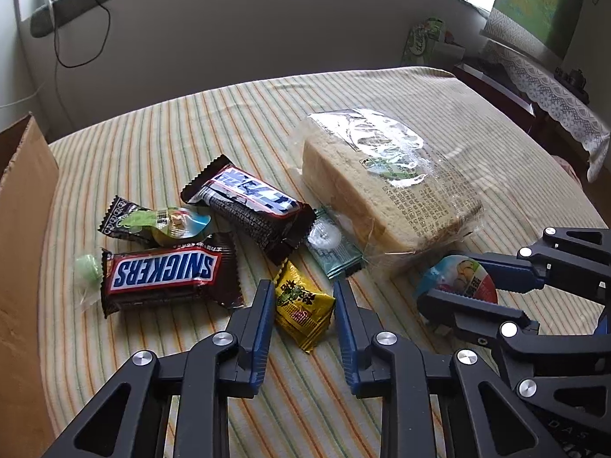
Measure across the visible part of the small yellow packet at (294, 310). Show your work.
Physical size ≈ 2.4 cm
Endpoints: (281, 328), (315, 286)
Size in the image = sqrt((315 - 281)^2 + (328 - 286)^2) = 54 px
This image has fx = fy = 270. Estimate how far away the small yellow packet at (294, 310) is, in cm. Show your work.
Depth = focal length * physical size / size in the image = 270 * 2.4 / 54 = 12.0 cm
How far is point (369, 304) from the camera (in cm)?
12.9
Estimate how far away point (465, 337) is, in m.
0.091
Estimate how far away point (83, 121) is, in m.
0.469
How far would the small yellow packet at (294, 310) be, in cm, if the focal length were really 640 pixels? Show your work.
Depth = focal length * physical size / size in the image = 640 * 2.4 / 54 = 28.4 cm
